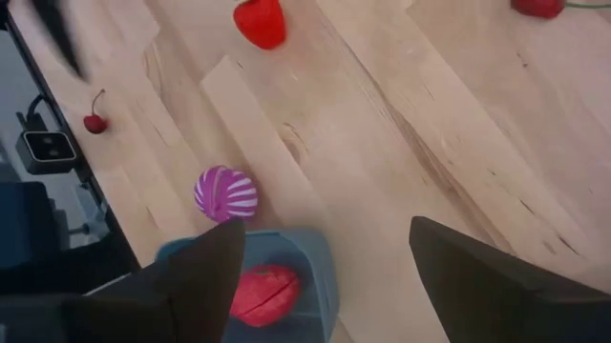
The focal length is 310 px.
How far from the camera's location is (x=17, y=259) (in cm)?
102.4

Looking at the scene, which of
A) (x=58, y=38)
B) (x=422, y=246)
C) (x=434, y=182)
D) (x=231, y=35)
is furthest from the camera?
(x=231, y=35)

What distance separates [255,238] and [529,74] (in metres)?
0.249

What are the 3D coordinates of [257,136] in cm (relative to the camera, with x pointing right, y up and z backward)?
(-4.2, 3.3, -28.5)

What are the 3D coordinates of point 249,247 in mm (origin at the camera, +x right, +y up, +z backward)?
(-51, -71, -295)

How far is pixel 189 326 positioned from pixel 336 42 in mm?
235

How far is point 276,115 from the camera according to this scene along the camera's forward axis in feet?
0.904

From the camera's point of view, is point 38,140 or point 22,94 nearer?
point 38,140

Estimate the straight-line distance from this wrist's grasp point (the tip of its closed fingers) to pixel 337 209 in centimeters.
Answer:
15.2

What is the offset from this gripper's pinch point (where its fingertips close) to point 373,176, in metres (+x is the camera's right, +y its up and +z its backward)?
(0.045, 0.016, -0.137)

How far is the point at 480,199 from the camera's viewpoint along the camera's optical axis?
8.58 inches

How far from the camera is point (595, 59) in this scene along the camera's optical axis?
0.620 feet

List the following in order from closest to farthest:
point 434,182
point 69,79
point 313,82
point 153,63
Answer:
point 434,182 < point 313,82 < point 153,63 < point 69,79

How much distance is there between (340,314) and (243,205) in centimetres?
12.6

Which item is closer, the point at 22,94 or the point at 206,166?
the point at 206,166

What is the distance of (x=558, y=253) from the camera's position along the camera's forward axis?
20.3 centimetres

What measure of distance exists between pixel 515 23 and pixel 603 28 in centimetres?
4.6

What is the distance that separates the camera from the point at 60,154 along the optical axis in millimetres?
364

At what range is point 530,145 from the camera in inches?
8.04

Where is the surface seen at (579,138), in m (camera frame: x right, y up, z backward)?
(0.176, 0.022, -0.195)

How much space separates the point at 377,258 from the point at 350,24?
188mm

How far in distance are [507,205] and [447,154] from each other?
0.172ft

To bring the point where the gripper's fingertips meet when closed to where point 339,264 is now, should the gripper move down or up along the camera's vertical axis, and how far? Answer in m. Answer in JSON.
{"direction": "down", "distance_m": 0.059}

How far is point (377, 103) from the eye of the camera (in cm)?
24.0

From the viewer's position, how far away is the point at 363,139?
0.247m

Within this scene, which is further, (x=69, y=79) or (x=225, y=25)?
(x=69, y=79)

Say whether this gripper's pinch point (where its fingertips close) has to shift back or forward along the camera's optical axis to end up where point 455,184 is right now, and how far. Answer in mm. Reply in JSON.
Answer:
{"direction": "forward", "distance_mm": 114}
